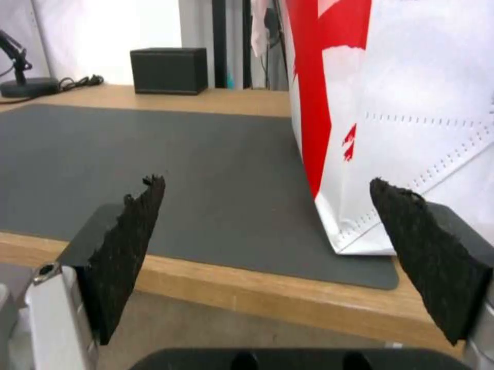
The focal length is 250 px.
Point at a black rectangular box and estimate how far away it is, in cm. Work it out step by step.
Location: (162, 70)
Opposite edges: (133, 71), (207, 71)
Size in the image = 207 − 133 = 74 px
Physical size ≈ 22.2 cm
Depth = focal length × physical size ÷ size in the image = 250 × 22.2 ÷ 74 = 75.0 cm
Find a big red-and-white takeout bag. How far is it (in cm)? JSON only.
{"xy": [391, 76], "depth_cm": 18.5}
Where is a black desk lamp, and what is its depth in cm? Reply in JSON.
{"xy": [23, 88], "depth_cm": 73.4}
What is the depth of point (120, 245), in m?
0.087
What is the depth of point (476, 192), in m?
0.199
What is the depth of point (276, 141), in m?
0.447
